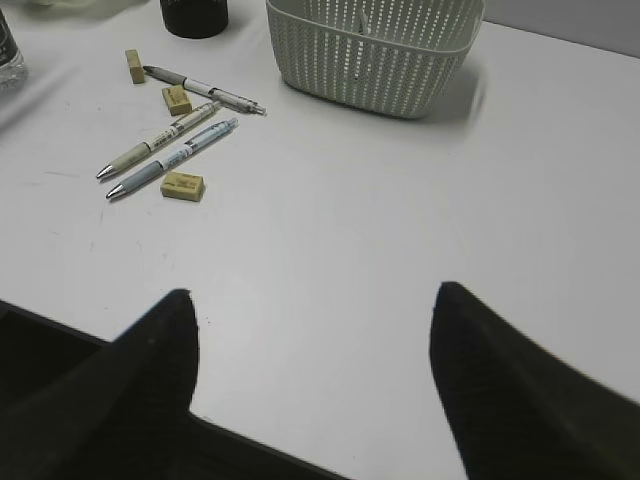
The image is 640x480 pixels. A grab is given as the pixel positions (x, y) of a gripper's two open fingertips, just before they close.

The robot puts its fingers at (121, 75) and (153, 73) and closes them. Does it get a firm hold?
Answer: Yes

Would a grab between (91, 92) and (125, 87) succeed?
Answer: No

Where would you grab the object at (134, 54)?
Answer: [[120, 74], [152, 69]]

